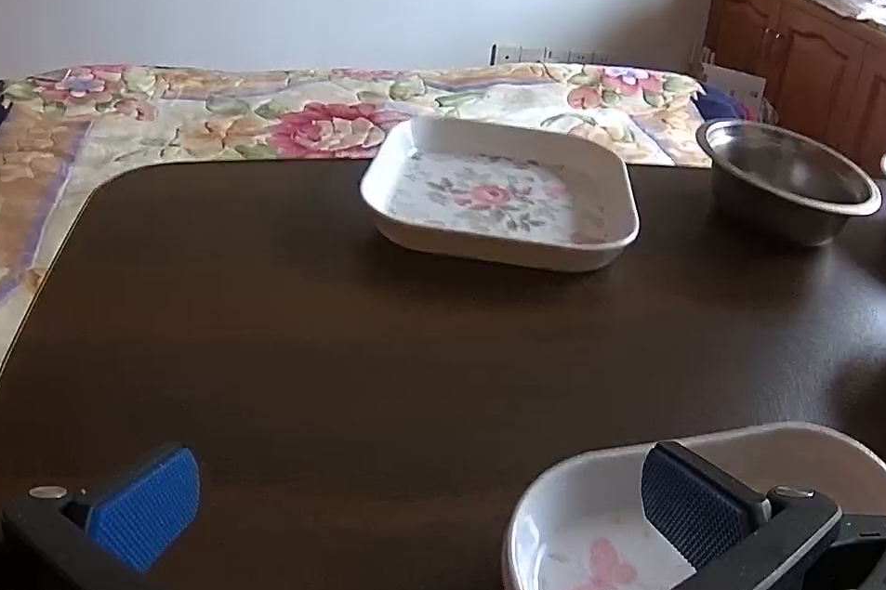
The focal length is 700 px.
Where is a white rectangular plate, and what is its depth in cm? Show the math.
Pixel: (462, 188)
Edge pixels: (365, 173), (636, 213)
Size in the image = sqrt((636 - 365)**2 + (213 - 173)**2) = 274 px
Actual size ~ 14.8 cm
Distance from the camera = focal length * actual size / size in the image = 700 * 14.8 / 274 = 37.8 cm
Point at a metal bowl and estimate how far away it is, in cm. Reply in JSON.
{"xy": [818, 179], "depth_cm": 42.1}
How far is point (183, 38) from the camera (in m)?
1.860
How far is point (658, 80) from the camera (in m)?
1.379
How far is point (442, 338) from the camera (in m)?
0.289
